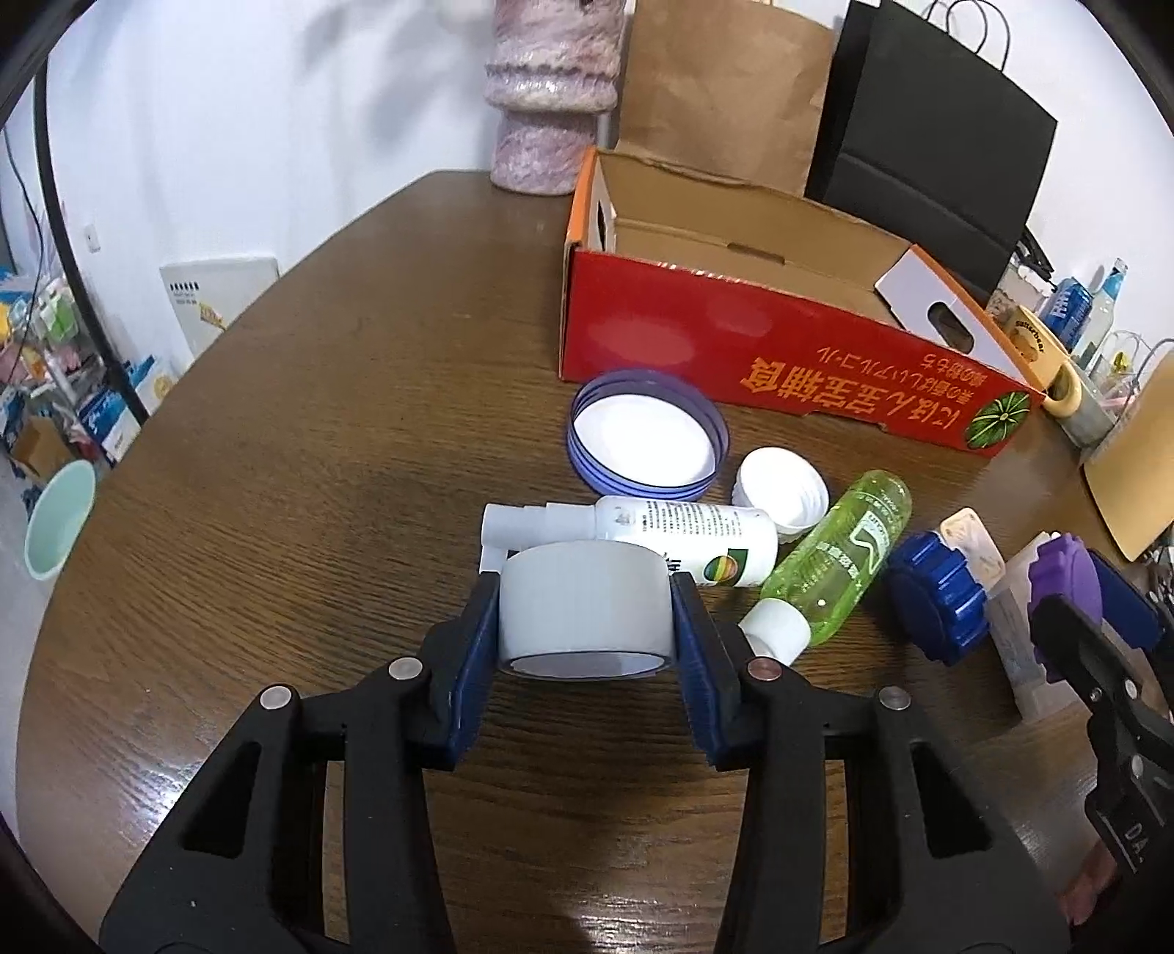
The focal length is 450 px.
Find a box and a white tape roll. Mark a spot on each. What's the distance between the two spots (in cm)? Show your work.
Box: at (764, 296), depth ≈ 16.3 cm
White tape roll: at (585, 607), depth ≈ 9.0 cm
Gap in the image plane ≈ 12.1 cm
Depth gap = 16.3 − 9.0 = 7.3 cm
Distance = √(gap in the image plane² + depth gap²) = √(12.1² + 7.3²) = 14.1 cm
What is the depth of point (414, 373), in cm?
20.6
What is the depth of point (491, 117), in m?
0.407
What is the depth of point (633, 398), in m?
0.204
